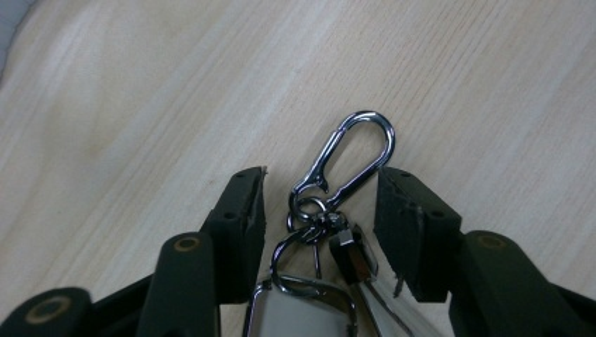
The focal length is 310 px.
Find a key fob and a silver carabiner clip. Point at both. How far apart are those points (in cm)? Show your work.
Key fob: at (281, 313), depth ≈ 10.1 cm
Silver carabiner clip: at (314, 180), depth ≈ 11.2 cm
Difference in the image plane ≈ 4.5 cm
Depth difference = 11.2 − 10.1 = 1.1 cm
Total distance = √(difference in the image plane² + depth difference²) = √(4.5² + 1.1²) = 4.6 cm
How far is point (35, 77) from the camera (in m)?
0.126
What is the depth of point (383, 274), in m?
0.109
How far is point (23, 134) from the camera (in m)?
0.125
